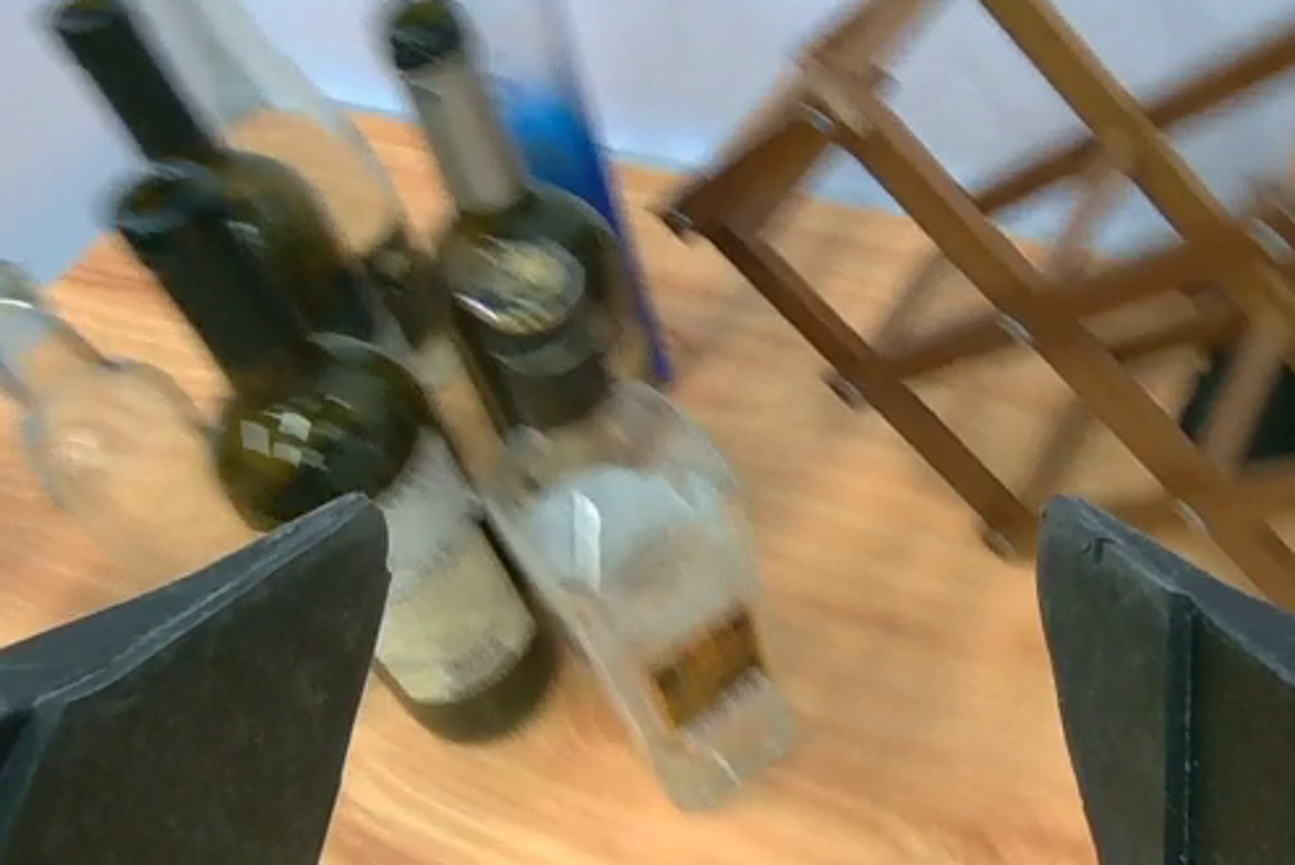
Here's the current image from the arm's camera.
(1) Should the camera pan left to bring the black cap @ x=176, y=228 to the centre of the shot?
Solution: yes
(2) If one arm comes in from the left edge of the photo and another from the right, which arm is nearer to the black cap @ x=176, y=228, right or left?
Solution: left
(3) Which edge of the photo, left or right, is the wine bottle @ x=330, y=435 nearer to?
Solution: left
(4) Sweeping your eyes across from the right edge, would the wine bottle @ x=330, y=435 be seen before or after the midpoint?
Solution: after
